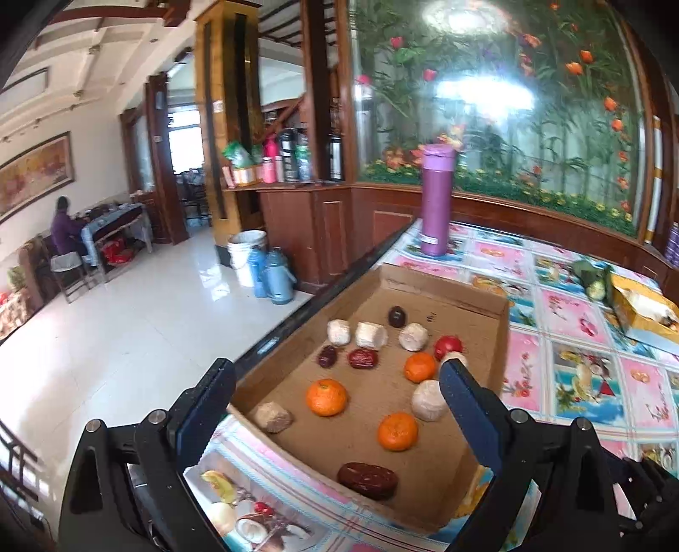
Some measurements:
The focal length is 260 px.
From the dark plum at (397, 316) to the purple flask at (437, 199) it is 0.27 m.
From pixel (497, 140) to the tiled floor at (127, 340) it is 2.64 m.
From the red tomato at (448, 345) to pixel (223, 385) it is 0.23 m.
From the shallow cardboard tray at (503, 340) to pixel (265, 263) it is 1.55 m.
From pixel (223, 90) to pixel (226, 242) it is 1.33 m.
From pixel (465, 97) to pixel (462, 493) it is 1.48 m.
